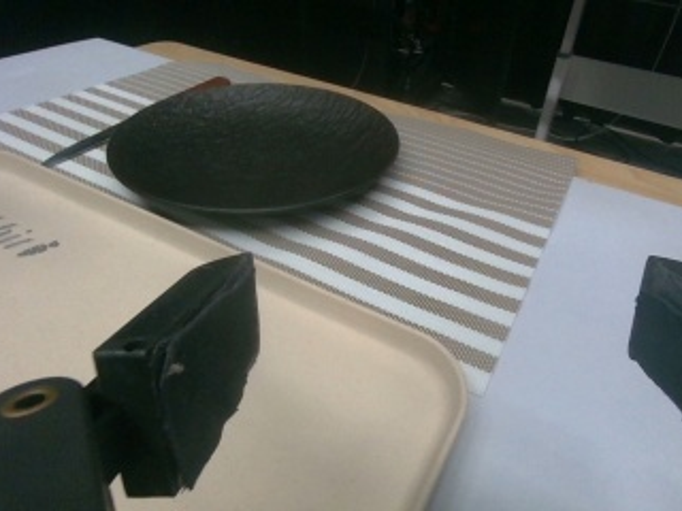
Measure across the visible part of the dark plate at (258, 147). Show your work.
Real span ~ 20.3 cm
Edges: (107, 147), (397, 147)
Span in the image = 397 - 107 = 290 px
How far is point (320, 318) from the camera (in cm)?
23.9
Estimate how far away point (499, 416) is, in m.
0.21
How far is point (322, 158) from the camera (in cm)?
35.5
